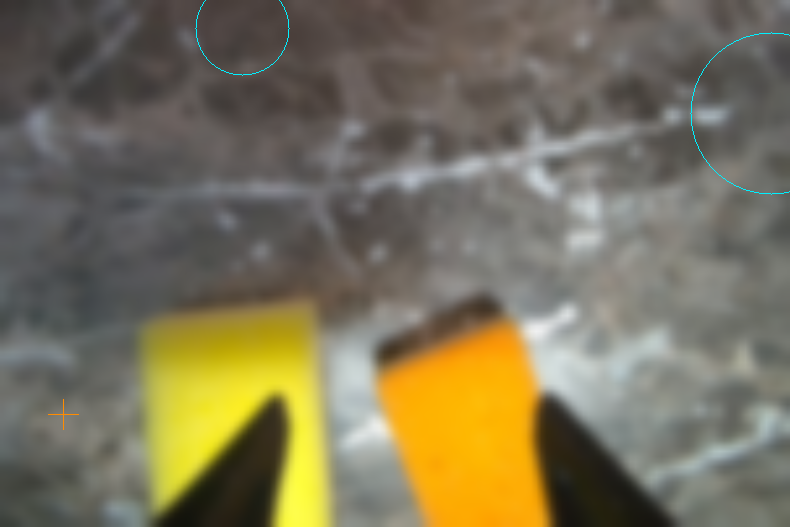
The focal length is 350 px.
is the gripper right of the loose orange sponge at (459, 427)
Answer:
No.
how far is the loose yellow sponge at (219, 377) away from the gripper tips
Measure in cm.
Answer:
Around 9.2 cm, I'd say.
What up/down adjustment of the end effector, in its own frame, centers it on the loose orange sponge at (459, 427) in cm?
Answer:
That's 6.1 cm down, gripper frame.
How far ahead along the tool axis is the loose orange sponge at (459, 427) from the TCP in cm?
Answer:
Still 3.8 cm.
